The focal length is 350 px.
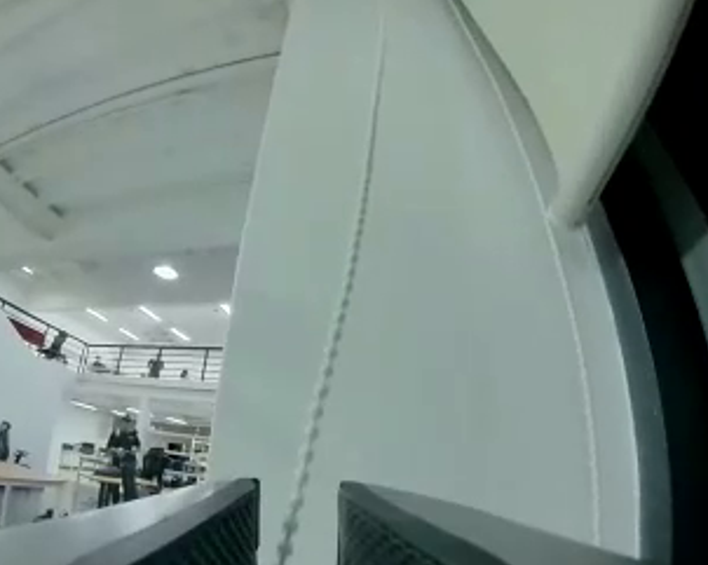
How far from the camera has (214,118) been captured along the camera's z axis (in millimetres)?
1328

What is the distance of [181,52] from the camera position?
1062 millimetres

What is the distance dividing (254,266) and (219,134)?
142.5cm

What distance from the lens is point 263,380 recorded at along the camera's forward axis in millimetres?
186

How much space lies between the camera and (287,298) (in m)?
0.21

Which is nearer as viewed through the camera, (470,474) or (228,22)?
(470,474)

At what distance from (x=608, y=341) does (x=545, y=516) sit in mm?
99

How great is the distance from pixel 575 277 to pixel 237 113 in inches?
56.58

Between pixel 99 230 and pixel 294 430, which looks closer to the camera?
pixel 294 430

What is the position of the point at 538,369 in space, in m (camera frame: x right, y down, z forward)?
(0.097, 0.044, 0.175)

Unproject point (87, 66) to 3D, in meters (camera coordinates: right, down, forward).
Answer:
(-0.974, -0.856, 1.030)

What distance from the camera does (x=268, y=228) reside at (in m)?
0.24

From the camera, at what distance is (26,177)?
144.1 centimetres

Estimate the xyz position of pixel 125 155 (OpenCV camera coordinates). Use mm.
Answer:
(-1061, -628, 1443)

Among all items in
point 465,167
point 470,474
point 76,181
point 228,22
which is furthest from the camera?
point 76,181

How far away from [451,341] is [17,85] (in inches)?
73.11

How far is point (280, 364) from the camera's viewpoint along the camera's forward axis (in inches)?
7.45

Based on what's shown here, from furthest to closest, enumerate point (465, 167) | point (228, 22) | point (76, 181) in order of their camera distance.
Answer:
point (76, 181)
point (228, 22)
point (465, 167)

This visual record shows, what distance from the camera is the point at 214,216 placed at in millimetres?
1684

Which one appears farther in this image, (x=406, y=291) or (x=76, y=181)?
(x=76, y=181)

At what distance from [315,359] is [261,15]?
1239 mm

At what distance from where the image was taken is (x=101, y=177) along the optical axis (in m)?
1.53

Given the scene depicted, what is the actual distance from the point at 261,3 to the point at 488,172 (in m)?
1.14
